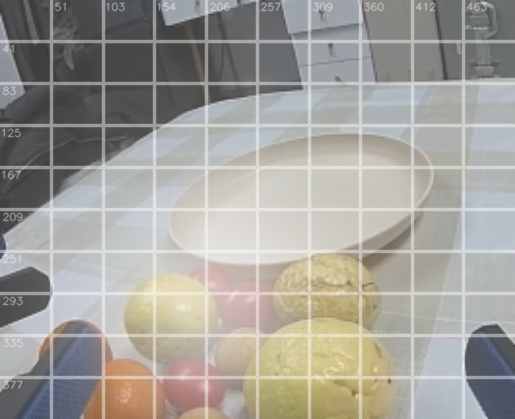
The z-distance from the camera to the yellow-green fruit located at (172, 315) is 0.20 m.
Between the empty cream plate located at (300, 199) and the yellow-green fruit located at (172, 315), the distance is 0.18 m.
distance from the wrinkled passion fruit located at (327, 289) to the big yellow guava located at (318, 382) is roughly 0.06 m
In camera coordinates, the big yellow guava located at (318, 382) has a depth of 0.14 m.
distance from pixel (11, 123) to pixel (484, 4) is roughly 2.28 m
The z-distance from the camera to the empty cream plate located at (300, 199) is 0.36 m.
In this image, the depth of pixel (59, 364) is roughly 0.09 m.
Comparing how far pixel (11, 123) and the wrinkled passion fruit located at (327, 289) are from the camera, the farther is pixel (11, 123).
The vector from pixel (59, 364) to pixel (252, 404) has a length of 0.09 m.
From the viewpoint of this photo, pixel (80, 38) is 2.68 m away.
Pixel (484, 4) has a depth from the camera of 1.96 m.
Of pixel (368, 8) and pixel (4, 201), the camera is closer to pixel (4, 201).
